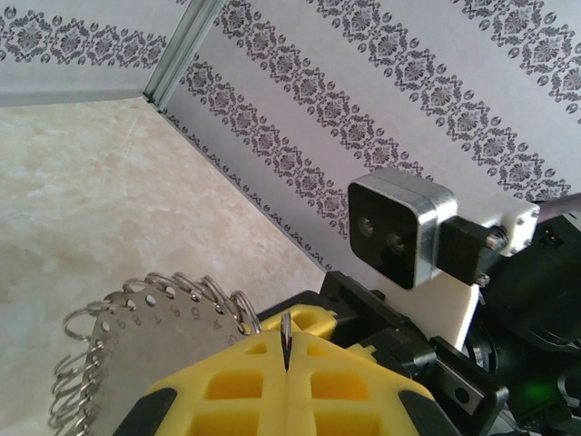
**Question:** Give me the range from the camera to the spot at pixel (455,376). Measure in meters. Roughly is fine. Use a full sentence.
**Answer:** The camera depth at the spot at pixel (455,376) is 0.14 m.

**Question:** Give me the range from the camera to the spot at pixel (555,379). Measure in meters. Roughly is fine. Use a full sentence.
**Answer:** The camera depth at the spot at pixel (555,379) is 0.20 m.

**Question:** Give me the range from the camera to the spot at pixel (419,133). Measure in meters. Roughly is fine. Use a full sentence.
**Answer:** The camera depth at the spot at pixel (419,133) is 0.61 m.

